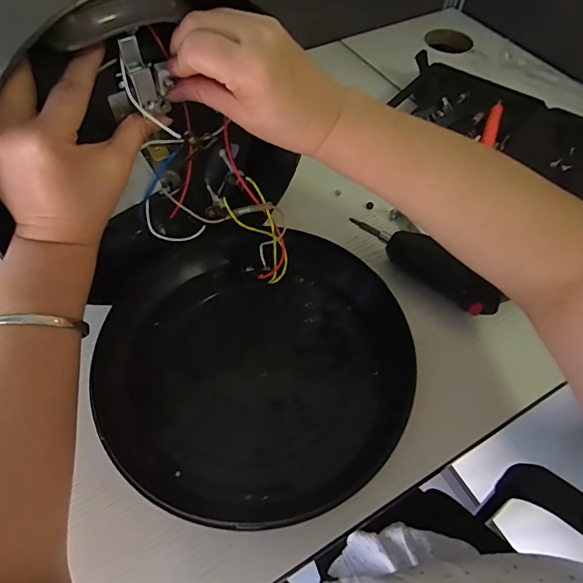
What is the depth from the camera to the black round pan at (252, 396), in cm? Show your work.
Edges: (89, 377), (415, 377)
Physical span across the view: about 27.7 cm
Apparent span = 415 - 89 = 326 px
Focal length: about 420 px
Depth = focal length * physical span / apparent span = 420 * 27.7 / 326 = 35.7 cm
